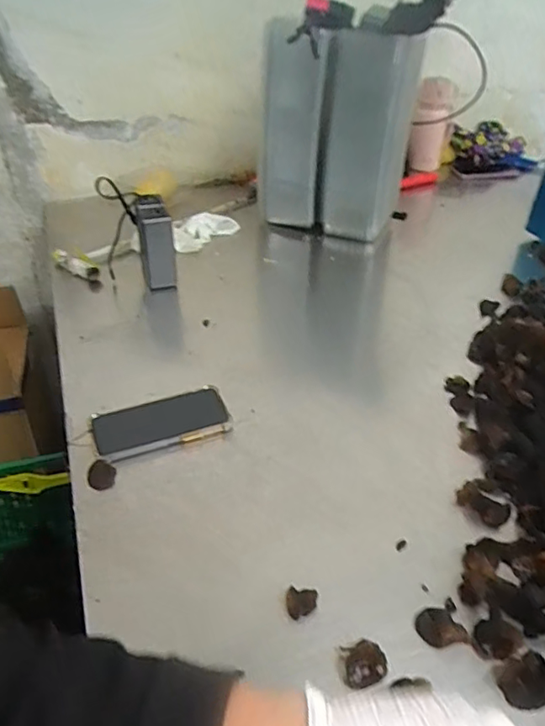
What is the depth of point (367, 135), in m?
1.020
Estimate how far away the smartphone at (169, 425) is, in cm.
69.7
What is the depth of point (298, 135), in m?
1.016
